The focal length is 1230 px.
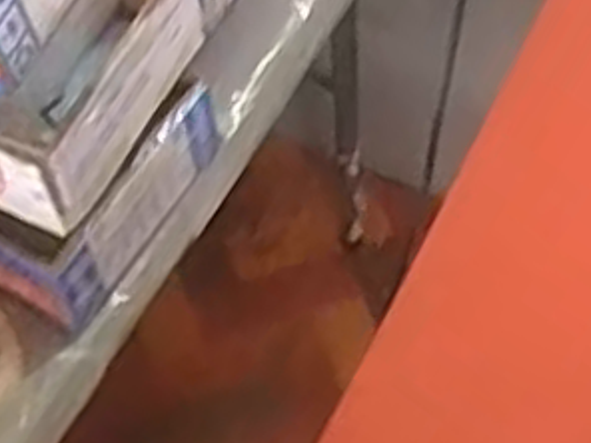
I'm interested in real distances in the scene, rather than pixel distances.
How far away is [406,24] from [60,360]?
713mm

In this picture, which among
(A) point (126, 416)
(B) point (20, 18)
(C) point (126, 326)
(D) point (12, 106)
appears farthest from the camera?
(A) point (126, 416)

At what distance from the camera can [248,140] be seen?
82.6cm

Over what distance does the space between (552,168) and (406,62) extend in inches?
29.62

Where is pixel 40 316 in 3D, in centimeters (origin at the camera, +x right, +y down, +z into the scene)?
(-15.3, 5.7, 73.6)

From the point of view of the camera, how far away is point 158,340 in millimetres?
1547

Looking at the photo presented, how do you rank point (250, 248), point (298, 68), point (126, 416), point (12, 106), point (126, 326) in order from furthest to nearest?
1. point (250, 248)
2. point (126, 416)
3. point (298, 68)
4. point (126, 326)
5. point (12, 106)

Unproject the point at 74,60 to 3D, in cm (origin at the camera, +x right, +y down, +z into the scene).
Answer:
(-12.8, -9.3, 71.6)

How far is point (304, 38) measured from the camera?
85.8 centimetres

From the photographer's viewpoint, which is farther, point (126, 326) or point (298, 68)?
point (298, 68)

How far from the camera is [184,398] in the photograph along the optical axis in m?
1.523

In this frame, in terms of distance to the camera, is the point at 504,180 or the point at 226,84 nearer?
the point at 504,180

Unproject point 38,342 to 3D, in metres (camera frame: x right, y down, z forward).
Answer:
(-0.152, 0.071, 0.724)

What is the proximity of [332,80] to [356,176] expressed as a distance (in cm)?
13.5

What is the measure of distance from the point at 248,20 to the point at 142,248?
18.4cm

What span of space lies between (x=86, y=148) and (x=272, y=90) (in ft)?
0.732

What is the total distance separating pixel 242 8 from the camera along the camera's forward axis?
0.837 metres

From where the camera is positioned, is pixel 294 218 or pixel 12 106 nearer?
pixel 12 106

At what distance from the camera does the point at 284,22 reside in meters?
0.842

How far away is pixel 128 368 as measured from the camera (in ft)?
4.950

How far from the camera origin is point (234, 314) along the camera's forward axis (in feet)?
5.321

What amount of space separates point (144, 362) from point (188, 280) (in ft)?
0.456

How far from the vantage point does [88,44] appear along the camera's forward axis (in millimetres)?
728
